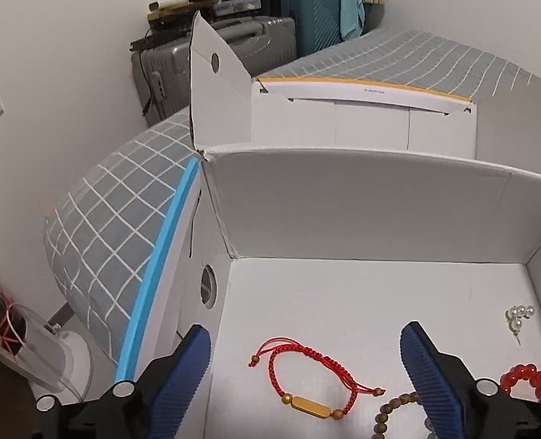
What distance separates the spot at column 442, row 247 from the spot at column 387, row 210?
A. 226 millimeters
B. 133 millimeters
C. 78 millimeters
C
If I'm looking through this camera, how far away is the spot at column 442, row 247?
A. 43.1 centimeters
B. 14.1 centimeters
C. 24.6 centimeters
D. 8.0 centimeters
C
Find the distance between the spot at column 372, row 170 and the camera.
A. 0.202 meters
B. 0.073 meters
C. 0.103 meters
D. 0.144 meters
A
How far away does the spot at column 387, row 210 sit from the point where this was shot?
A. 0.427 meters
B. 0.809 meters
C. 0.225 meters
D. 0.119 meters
C
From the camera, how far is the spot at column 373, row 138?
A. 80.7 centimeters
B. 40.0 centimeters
B
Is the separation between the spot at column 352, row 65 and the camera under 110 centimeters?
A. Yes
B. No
A
